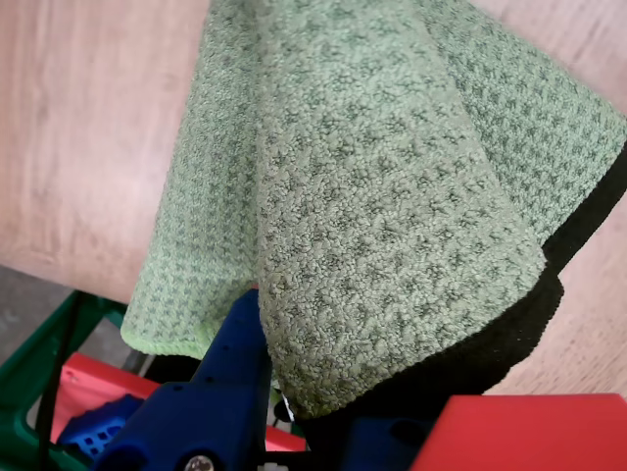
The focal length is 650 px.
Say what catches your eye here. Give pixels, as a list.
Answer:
- cloth (372, 195)

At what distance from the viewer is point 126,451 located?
91mm
